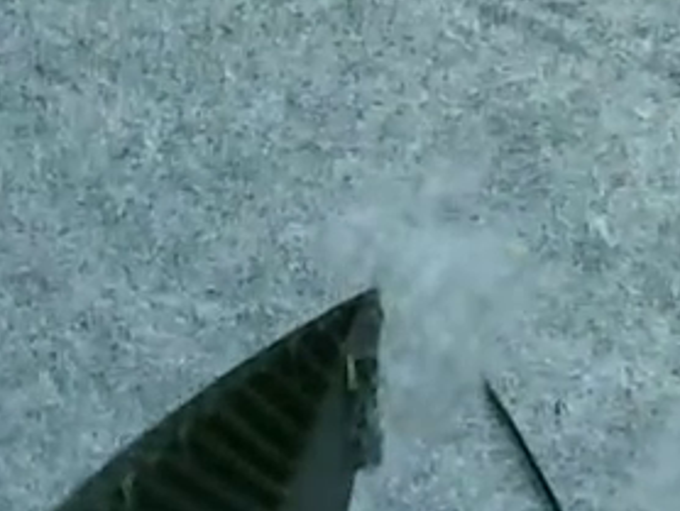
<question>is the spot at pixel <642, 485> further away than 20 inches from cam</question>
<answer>Nope.</answer>
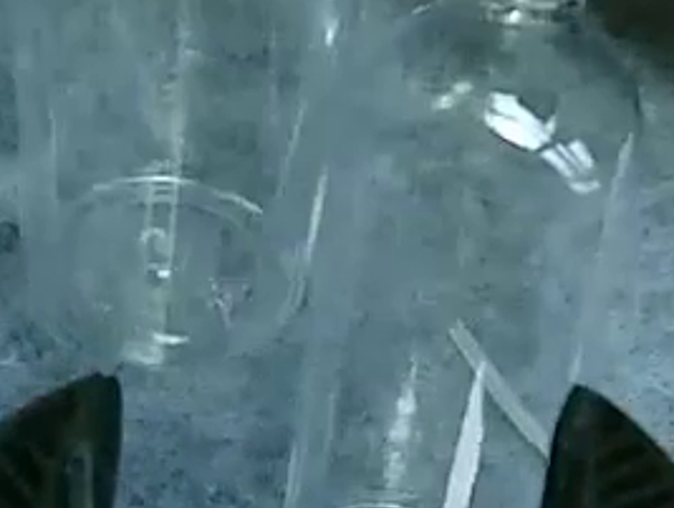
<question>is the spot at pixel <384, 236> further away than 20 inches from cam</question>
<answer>Nope.</answer>
